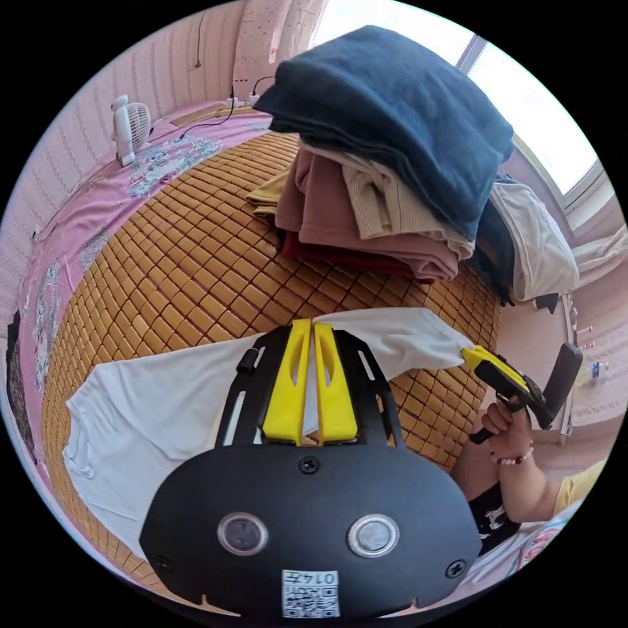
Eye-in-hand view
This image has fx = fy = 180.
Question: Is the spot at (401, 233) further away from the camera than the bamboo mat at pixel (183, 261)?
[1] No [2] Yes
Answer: [1]

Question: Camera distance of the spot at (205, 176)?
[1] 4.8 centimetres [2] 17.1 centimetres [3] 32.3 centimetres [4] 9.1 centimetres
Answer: [3]

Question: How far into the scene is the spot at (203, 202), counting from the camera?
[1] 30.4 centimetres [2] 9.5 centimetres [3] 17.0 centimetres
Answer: [1]

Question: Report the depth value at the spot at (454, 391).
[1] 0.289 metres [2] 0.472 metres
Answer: [1]

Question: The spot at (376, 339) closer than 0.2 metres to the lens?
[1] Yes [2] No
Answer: [2]

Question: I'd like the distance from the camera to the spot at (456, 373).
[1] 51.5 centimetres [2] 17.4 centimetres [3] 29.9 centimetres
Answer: [3]

